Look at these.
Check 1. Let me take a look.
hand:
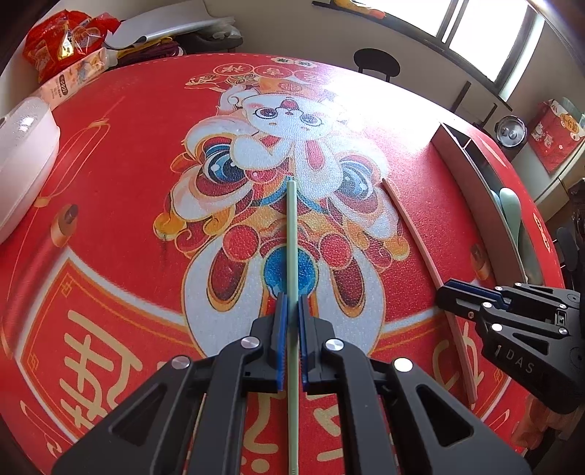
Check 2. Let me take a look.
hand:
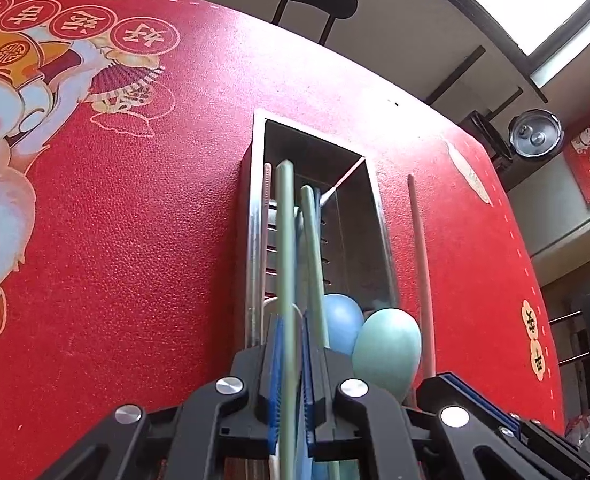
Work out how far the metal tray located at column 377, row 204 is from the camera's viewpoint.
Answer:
Roughly 8.7 inches.
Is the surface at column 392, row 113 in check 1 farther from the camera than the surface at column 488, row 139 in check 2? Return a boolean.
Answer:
False
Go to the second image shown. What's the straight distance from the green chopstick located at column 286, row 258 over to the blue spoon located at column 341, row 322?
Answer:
Roughly 2.4 inches.
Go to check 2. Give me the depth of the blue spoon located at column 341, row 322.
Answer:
Roughly 7.1 inches.
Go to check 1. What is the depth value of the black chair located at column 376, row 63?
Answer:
Roughly 27.3 inches.
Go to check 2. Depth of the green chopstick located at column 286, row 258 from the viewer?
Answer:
Roughly 5.7 inches.
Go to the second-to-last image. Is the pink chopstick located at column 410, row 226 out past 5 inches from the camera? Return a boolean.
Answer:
True
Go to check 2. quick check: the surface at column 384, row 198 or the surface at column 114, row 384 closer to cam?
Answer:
The surface at column 114, row 384.
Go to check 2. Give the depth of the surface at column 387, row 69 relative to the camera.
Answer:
Roughly 46.1 inches.
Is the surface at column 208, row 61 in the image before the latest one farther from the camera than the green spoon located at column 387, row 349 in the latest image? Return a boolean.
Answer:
True
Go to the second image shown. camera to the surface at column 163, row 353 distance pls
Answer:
Roughly 5.9 inches.
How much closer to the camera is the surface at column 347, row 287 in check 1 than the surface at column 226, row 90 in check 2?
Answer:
4.9 inches.
